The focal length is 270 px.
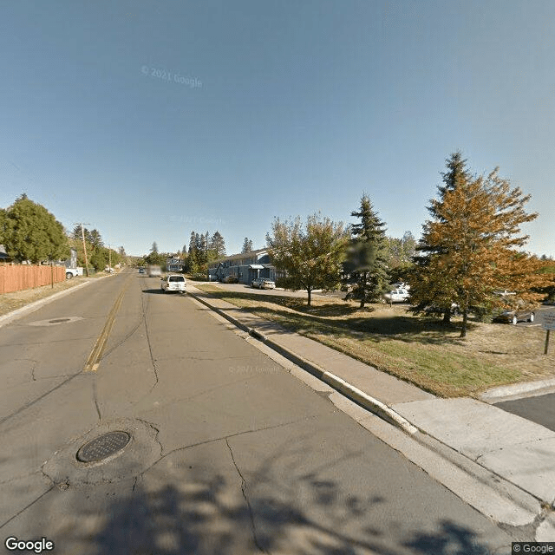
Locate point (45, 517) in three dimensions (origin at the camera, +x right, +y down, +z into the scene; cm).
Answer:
(-205, 212, 240)

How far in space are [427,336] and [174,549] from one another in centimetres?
1012

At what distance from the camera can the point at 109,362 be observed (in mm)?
6266

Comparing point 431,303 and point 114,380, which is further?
point 431,303

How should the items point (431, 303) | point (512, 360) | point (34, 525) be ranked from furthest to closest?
point (431, 303) → point (512, 360) → point (34, 525)

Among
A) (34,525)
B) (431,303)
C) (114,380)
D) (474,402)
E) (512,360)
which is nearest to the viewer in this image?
(34,525)

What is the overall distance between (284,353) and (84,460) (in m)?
4.71

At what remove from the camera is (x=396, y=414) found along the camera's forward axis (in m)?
4.03

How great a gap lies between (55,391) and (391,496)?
5.52m

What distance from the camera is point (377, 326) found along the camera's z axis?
13.2 meters

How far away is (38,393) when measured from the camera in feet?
15.7

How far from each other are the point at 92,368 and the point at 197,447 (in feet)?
13.0

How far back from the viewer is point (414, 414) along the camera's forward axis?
4.05 m

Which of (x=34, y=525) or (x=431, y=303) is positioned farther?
(x=431, y=303)

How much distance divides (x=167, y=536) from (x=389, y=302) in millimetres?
22189

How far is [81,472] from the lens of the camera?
2957 mm

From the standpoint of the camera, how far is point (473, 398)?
15.1ft

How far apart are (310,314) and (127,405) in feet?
45.8

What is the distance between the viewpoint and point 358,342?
316 inches

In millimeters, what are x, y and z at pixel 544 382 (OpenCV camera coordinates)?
(5410, 2137, 5516)

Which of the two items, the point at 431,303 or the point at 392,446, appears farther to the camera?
the point at 431,303

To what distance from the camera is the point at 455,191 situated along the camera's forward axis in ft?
31.6

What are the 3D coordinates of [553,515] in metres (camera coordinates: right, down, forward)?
(2.51, 2.17, 2.47)
